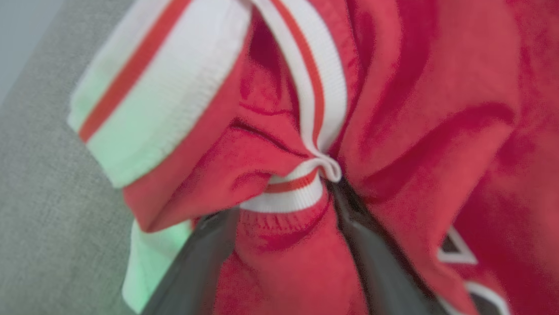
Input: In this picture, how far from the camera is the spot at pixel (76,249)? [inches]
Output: 5.6 inches
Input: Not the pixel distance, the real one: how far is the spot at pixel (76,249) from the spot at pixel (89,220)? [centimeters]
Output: 1.7 centimeters
